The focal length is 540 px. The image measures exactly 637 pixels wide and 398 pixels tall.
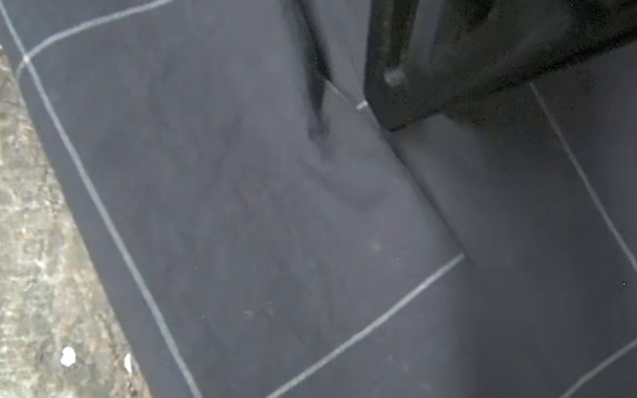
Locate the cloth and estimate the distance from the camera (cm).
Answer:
(244, 229), 13.3 cm

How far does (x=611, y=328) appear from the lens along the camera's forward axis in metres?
0.16

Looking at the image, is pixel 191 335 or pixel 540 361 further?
pixel 540 361

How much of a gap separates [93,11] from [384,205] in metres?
0.09

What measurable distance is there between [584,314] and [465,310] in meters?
0.04

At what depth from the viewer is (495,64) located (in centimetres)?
9.5

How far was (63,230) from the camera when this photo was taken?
15.3 centimetres

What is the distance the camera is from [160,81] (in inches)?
5.54

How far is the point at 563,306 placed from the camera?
6.16 inches

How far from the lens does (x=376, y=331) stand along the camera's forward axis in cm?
13.3

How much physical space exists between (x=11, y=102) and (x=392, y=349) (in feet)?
0.43

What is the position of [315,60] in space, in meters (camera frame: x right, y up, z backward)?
(-0.001, 0.035, -0.150)

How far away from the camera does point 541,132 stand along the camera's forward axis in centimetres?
16.8

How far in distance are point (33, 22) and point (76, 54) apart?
0.02m

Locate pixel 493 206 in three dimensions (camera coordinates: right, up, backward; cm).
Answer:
(5.0, -0.2, -15.8)

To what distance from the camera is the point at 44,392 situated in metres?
0.14
